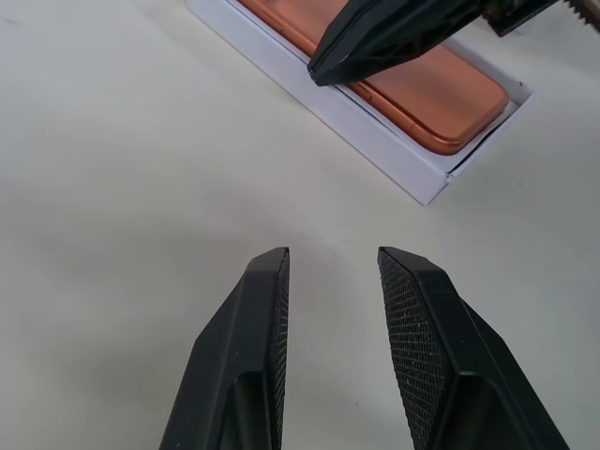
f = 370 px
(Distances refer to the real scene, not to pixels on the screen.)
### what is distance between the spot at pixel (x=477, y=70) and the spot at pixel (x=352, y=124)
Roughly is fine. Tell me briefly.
Around 69 mm.

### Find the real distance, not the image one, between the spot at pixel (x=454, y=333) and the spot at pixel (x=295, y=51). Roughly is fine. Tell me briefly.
Around 151 mm, point to point.

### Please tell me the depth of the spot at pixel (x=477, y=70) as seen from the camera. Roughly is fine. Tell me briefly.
The spot at pixel (x=477, y=70) sits about 178 mm away.

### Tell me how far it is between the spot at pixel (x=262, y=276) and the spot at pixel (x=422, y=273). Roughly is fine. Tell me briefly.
About 33 mm, straight-line.

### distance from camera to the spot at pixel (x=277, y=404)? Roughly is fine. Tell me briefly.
It's roughly 65 mm from the lens.

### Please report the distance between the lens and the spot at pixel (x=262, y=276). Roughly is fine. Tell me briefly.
Looks like 77 mm.

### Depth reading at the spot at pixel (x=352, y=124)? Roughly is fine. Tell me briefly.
Close to 170 mm.

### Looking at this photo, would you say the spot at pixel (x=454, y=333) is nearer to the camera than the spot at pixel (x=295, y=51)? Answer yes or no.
yes

